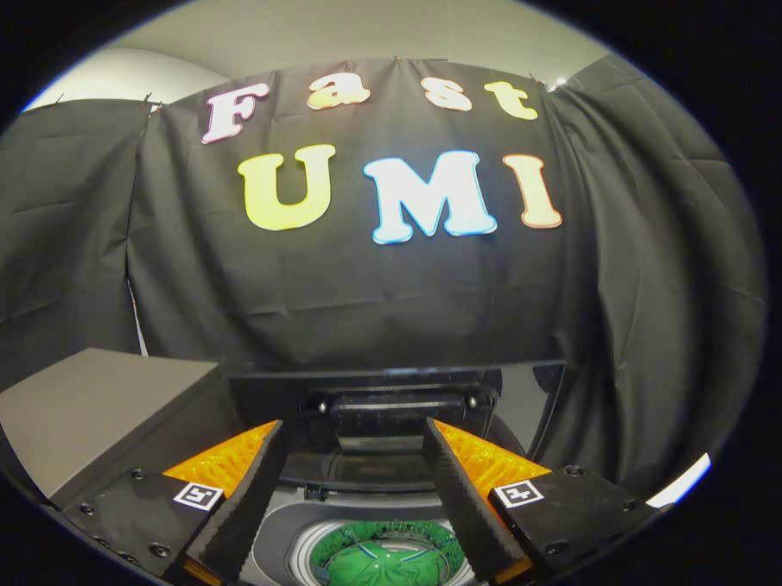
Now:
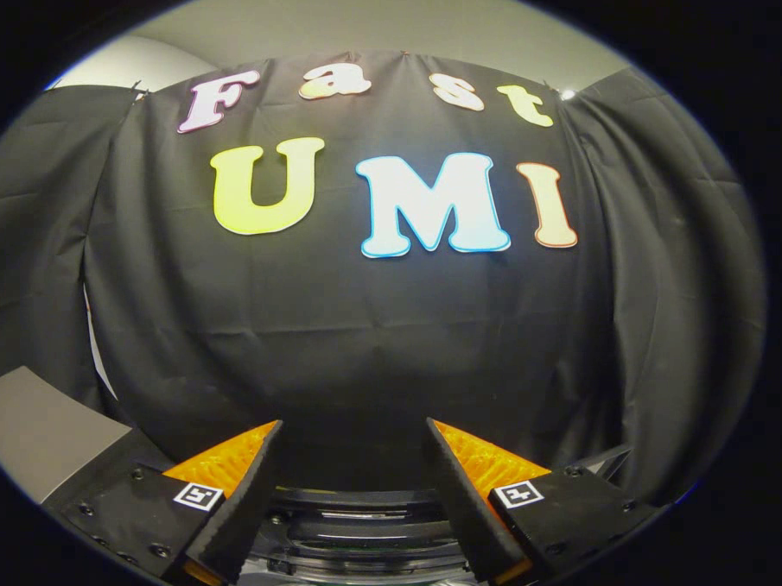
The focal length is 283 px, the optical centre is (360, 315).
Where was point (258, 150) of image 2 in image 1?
[279, 158]
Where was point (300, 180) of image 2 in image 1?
[317, 182]
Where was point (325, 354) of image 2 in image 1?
[348, 325]
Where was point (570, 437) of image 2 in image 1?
[572, 403]
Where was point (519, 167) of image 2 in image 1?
[505, 160]
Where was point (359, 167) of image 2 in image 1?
[365, 169]
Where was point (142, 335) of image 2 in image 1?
[186, 320]
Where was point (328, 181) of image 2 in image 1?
[341, 182]
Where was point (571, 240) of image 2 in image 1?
[556, 220]
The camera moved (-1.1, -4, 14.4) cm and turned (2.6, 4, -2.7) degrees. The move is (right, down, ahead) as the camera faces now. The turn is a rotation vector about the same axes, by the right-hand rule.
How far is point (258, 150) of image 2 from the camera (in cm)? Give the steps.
Match in image 1: (279, 158)
Lens distortion: too large to triangulate
Depth by eye ≈ 62.2 cm
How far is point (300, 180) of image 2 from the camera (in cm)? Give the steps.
Match in image 1: (317, 182)
Lens distortion: too large to triangulate
Depth by eye ≈ 63.2 cm
